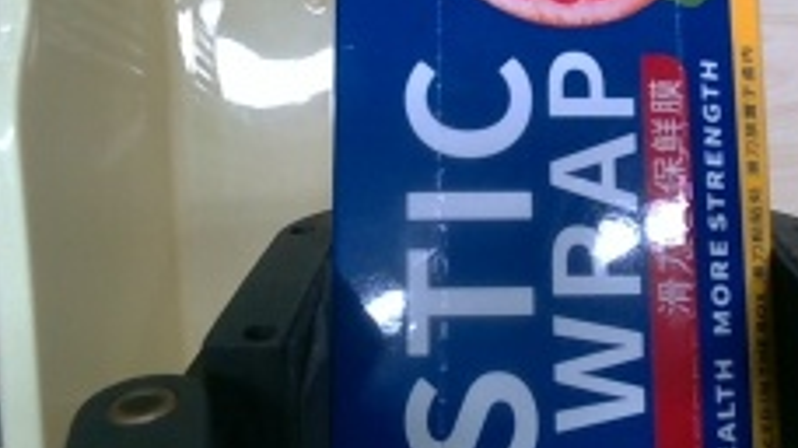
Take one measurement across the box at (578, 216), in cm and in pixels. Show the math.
Real size ≈ 5.0 cm
Edge pixels: (332, 219), (766, 214)
Size in the image = sqrt((766 - 332)^2 + (219 - 214)^2) = 434 px
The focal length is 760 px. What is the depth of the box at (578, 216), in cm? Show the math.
Distance = focal length * real size / size in the image = 760 * 5.0 / 434 = 8.8 cm
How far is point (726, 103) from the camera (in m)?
0.090
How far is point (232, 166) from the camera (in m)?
0.352
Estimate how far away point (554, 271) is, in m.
0.087
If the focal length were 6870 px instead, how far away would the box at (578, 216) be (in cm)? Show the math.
Distance = focal length * real size / size in the image = 6870 * 5.0 / 434 = 79.1 cm
